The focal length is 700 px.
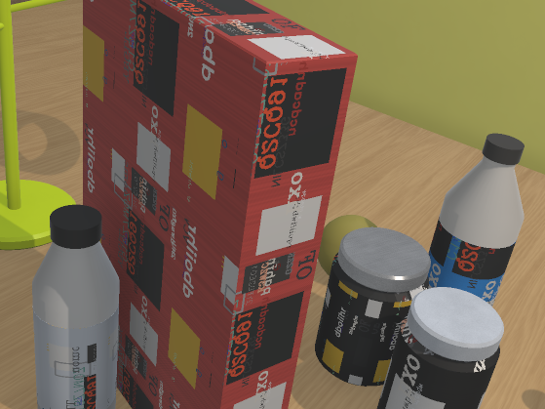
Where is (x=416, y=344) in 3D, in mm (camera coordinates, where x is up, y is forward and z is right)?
(-91, 453, 94)

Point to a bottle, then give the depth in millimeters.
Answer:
(75, 325), 442 millimeters

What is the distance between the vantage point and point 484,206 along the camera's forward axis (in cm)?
54.4

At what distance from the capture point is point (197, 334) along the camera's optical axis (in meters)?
0.406

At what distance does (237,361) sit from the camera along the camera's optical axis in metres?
0.390

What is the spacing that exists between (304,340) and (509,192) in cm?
21.2

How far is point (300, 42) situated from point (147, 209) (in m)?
0.150

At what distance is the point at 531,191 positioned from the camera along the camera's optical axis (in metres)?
0.927

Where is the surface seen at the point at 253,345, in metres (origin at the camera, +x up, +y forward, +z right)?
(-0.078, 0.391, -0.010)

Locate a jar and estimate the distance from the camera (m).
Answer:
(369, 303), 0.519 m

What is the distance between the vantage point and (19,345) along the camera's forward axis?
22.03 inches

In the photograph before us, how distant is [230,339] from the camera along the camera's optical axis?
376 mm

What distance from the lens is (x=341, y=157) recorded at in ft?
3.078

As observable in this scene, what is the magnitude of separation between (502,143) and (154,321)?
294mm

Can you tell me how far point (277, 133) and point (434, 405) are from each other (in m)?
0.235

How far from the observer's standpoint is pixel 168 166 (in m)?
0.393
